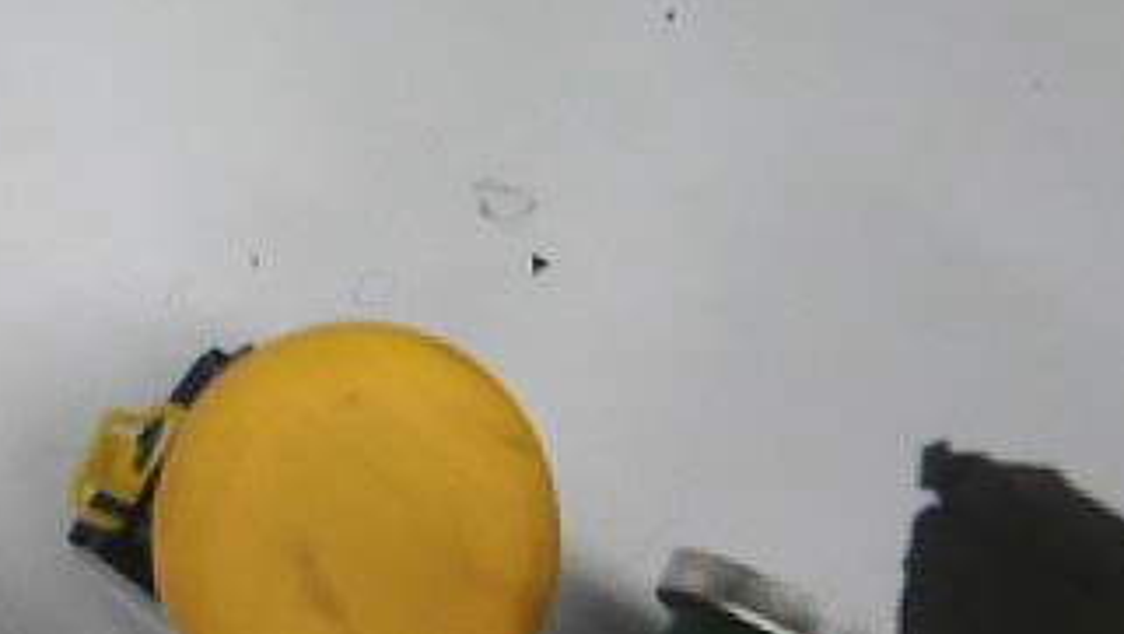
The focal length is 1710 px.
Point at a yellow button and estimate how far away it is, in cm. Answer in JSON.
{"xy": [358, 492], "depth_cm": 15.9}
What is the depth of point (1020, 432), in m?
0.263
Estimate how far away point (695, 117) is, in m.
0.261
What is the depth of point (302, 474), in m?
0.158
